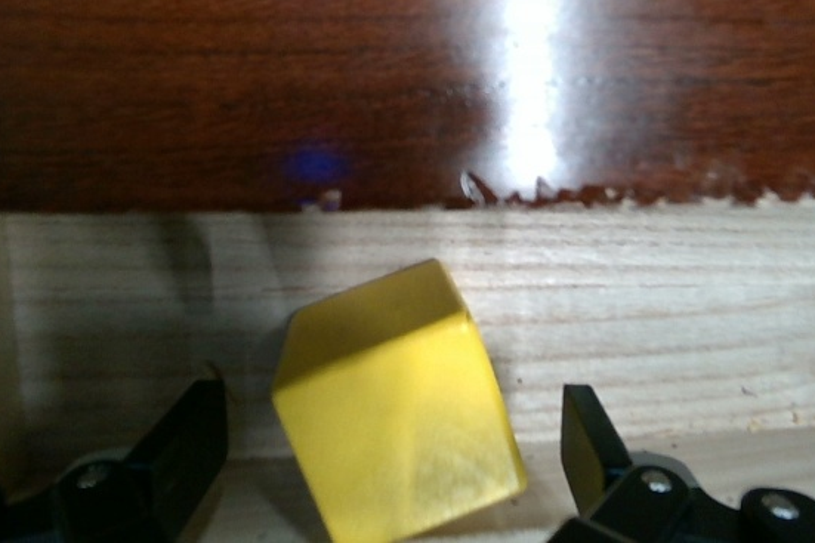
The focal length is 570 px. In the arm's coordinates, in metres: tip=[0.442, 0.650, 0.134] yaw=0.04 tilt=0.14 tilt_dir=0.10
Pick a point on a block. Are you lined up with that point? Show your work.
Block: at (389, 403)
Where the gripper would land: (399, 398)
Gap right in the picture ≈ -0.004 m
Gap up in the picture ≈ 0.014 m
Picture right, in the arm's axes = (cos(yaw), sin(yaw)) = (cos(0.04), sin(0.04)) = (0.999, 0.040)
Picture up, in the arm's axes = (-sin(yaw), cos(yaw)) = (-0.040, 0.999)
Move = gap right × picture right + gap up × picture up = -0.004 × (0.999, 0.040) + 0.014 × (-0.040, 0.999) = (-0.005, 0.014) m
Target = tip + move = (0.442, 0.650) + (-0.005, 0.014) = (0.437, 0.664) m
Distance to move = √((-0.005)² + 0.014²) = 0.015 m
Lined up (within 0.02 m)? 0.015 < 0.02, so yes
